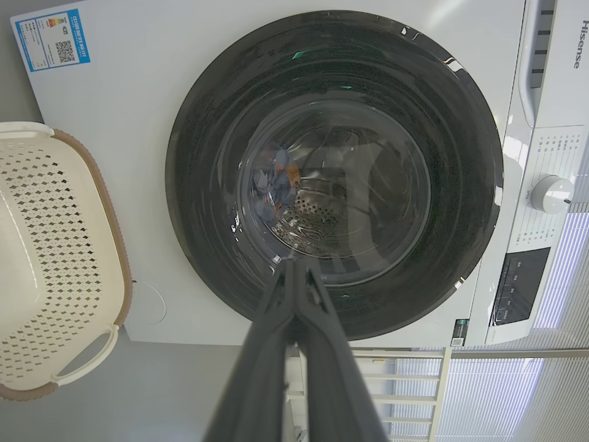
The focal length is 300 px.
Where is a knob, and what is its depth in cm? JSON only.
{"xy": [549, 193], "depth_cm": 39.3}
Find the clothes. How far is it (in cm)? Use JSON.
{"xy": [275, 183], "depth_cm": 53.2}
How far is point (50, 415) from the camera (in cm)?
42.5
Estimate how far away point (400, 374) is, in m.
1.385
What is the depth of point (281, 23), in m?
0.322
